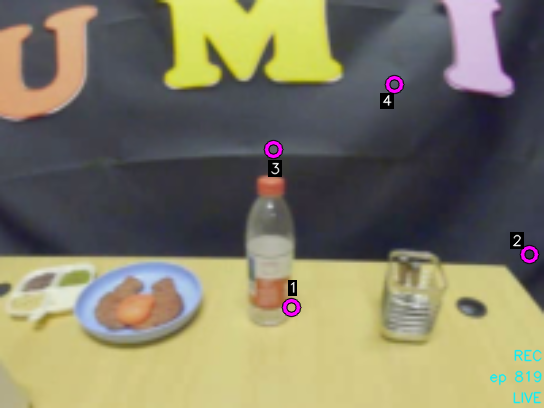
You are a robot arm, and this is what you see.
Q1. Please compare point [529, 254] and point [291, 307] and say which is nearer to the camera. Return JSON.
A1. {"value": "point [291, 307]"}

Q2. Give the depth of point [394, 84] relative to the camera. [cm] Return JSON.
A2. {"value_cm": 73}

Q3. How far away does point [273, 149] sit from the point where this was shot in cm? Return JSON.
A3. {"value_cm": 78}

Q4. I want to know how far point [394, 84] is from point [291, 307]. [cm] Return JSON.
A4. {"value_cm": 55}

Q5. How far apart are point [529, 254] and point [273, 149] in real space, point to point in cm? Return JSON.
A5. {"value_cm": 70}

